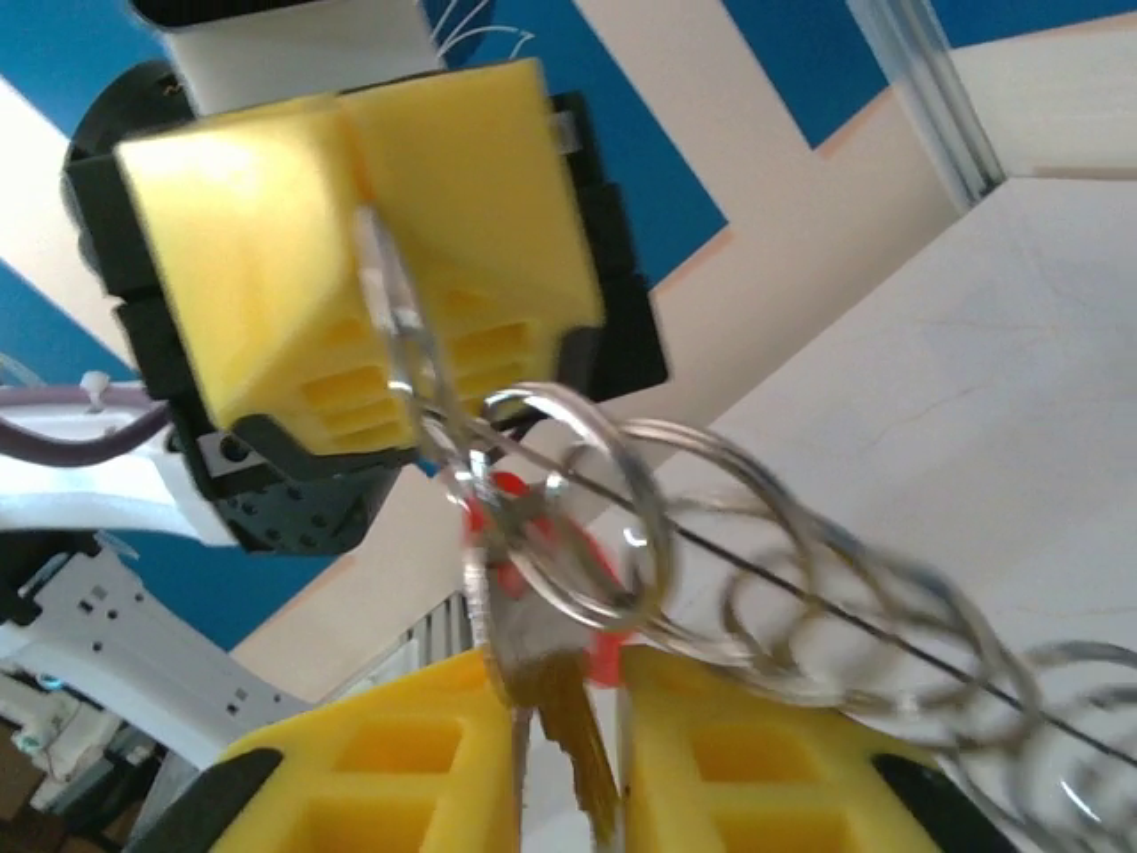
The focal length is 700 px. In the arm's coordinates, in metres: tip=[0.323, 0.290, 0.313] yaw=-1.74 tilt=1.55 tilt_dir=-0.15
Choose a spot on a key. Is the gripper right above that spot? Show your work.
Key: pixel (542, 683)
Where the gripper would land: (574, 676)
Offset right in the image ≈ 0.008 m, ignoring height (the point only appears left of the landing spot because of the viewpoint)
Offset up in the image ≈ -0.017 m
Image right, in the arm's axes = (cos(yaw), sin(yaw)) = (cos(-1.74), sin(-1.74)) = (-0.168, -0.986)
Image up, in the arm's axes = (-sin(yaw), cos(yaw)) = (0.986, -0.168)
Move = offset right × image right + offset up × image up = 0.008 × (-0.168, -0.986) + (-0.017) × (0.986, -0.168) = (-0.018, -0.005) m
Goal = tip + move = (0.323, 0.290) + (-0.018, -0.005) = (0.305, 0.285) m
Length of the move = √((-0.018)² + (-0.005)²) = 0.019 m
Lined up (within 0.02 m)? 0.019 < 0.02, so yes
